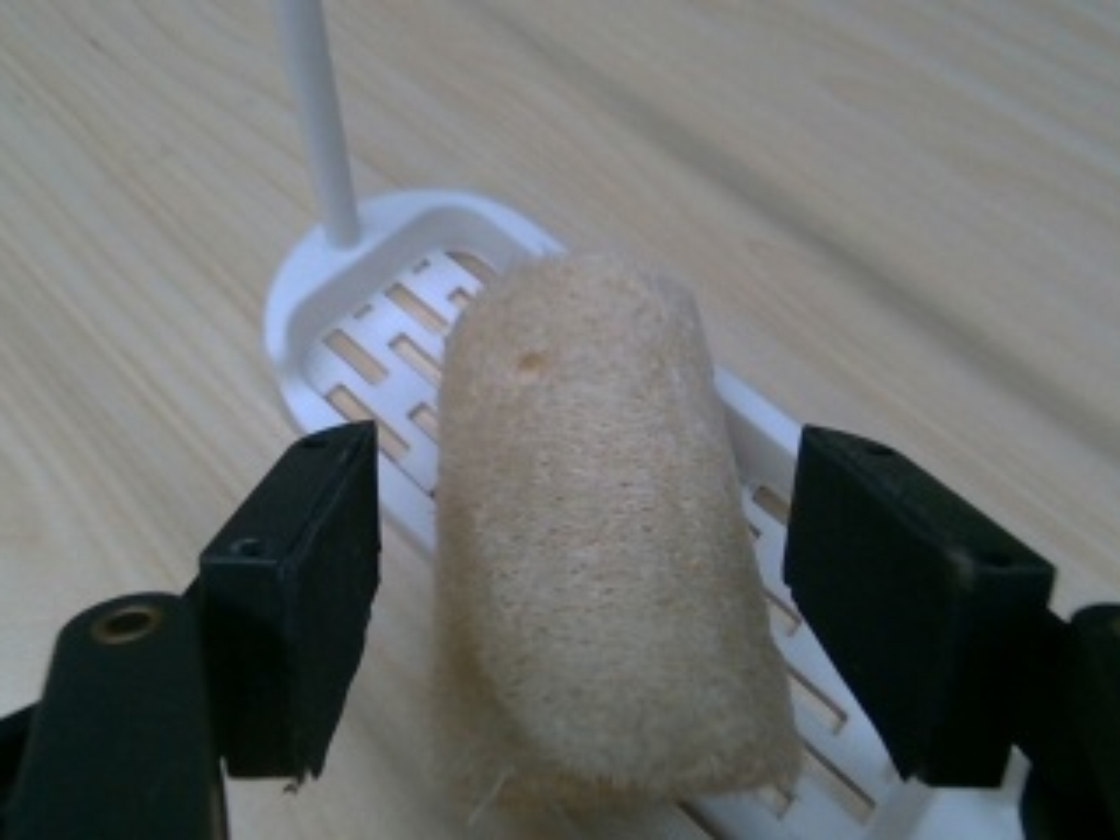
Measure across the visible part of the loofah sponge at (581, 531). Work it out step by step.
Physical size: about 4.1 cm
Endpoints: (439, 546), (739, 516)
Size in the image = sqrt((739 - 439)^2 + (546 - 516)^2) = 301 px
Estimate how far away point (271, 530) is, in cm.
7.1
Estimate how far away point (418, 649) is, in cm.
14.0
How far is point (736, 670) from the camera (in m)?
0.09
